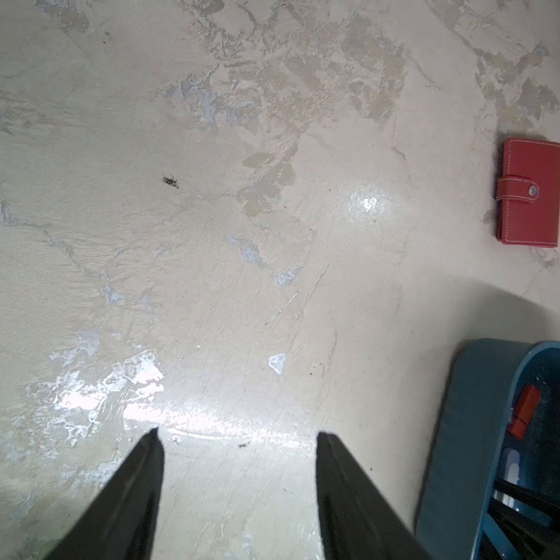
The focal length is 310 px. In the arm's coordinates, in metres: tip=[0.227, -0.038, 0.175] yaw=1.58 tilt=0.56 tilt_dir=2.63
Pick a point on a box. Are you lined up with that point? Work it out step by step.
Box: at (458, 436)
Spot straight below the gripper: (187, 342)
Gap right in the picture ≈ 0.252 m
Gap up in the picture ≈ -0.092 m
Picture right, in the arm's axes = (cos(yaw), sin(yaw)) = (cos(1.58), sin(1.58)) = (-0.009, 1.000)
Picture up, in the arm's axes = (-sin(yaw), cos(yaw)) = (-1.000, -0.009)
Move = gap right * picture right + gap up * picture up = 0.252 * (-0.009, 1.000) + (-0.092) * (-1.000, -0.009) = (0.090, 0.253) m
New position = tip + move = (0.227, -0.038) + (0.090, 0.253) = (0.317, 0.215) m
Length of the move = sqrt(0.090^2 + 0.253^2) = 0.269 m
Lined up (within 0.02 m)? 0.269 >= 0.02, so no
